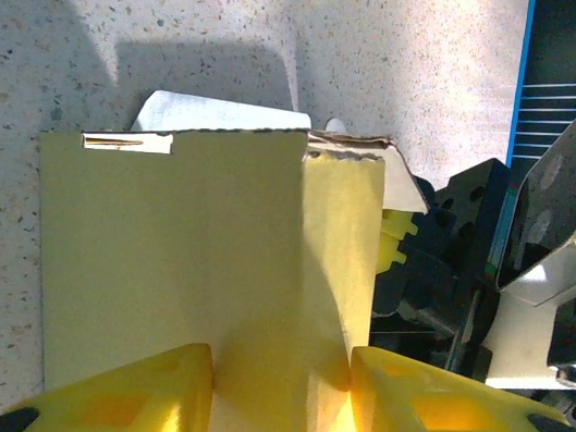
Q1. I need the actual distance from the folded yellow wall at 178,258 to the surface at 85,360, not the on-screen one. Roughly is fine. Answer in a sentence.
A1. Measured in 3D, the distance from the folded yellow wall at 178,258 to the surface at 85,360 is 71 mm.

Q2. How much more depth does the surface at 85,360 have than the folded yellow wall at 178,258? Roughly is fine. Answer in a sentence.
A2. The front-to-back separation from the folded yellow wall at 178,258 back to the surface at 85,360 is 42 mm.

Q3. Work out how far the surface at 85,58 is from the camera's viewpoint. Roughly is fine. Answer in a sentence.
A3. The camera sees the surface at 85,58 at a depth of 163 mm.

